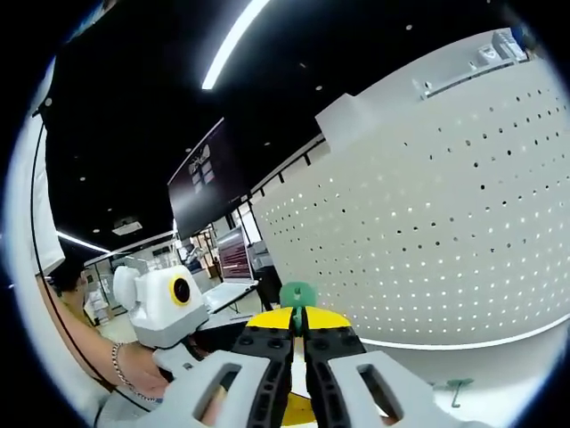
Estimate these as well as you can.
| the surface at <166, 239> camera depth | 4.95 meters. |
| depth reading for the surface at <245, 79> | 1.91 meters. |
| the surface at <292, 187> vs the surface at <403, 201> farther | The surface at <292, 187>. |
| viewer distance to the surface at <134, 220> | 3.93 meters. |
